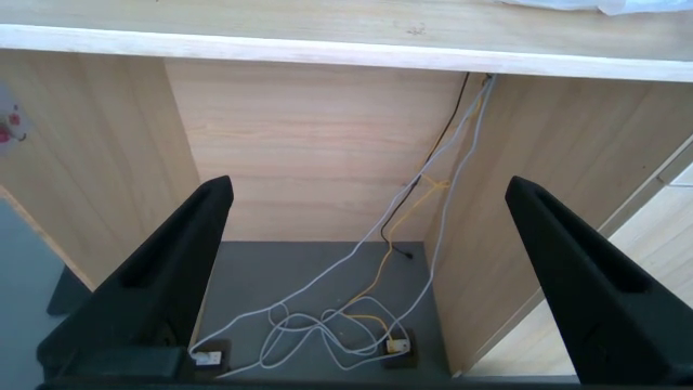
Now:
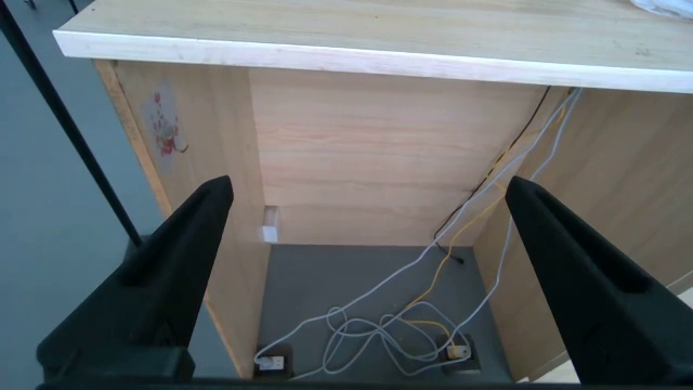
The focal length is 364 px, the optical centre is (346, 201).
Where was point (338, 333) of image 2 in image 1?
[278, 328]
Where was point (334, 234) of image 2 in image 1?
[281, 230]
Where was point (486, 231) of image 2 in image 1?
[432, 226]
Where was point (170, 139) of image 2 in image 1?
[3, 127]
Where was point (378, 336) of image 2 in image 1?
[318, 331]
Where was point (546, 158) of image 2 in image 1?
[471, 150]
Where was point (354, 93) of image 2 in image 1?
[273, 88]
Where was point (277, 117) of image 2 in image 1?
[202, 113]
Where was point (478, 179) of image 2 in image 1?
[414, 173]
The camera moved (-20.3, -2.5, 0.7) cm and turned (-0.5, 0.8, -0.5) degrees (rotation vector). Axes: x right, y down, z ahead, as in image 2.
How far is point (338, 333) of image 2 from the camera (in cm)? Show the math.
Match in image 1: (278, 328)
Lens distortion: small
Corrected for the turn = (278, 328) rotated by (0.5, -0.8, 0.5) degrees = (272, 324)
Parallax in x = 272 - 338 = -66 px
Pixels from centre = 272 - 346 = -74 px
Depth = (focal length * move right - pixels from centre * move ahead) / parallax = (364 * (-20.3) - (-74) * 0.7) / (-66) = (-7389.2 - (-51.8)) / (-66) = -7337.4 / (-66) = 111.2 cm
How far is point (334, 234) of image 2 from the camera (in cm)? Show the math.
Match in image 1: (281, 230)
Lens distortion: small
Corrected for the turn = (281, 230) rotated by (0.5, -0.8, 0.5) degrees = (276, 226)
Parallax in x = 276 - 334 = -58 px
Pixels from centre = 276 - 346 = -70 px
Depth = (focal length * move right - pixels from centre * move ahead) / parallax = (364 * (-20.3) - (-70) * 0.7) / (-58) = (-7389.2 - (-49)) / (-58) = -7340.2 / (-58) = 126.6 cm
